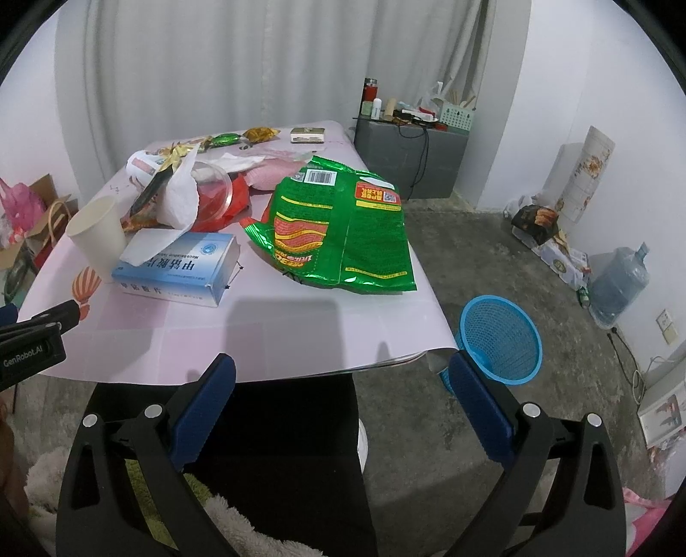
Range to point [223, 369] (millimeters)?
Maybe 92 millimeters.
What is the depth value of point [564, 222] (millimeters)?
That's 1043 millimeters.
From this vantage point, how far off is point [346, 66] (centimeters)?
About 86.8 centimeters from the camera.
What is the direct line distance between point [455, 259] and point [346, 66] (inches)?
Looks like 38.4 inches.
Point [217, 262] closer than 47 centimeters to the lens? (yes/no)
yes
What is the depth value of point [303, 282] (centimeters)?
Estimated at 25.3 centimeters.
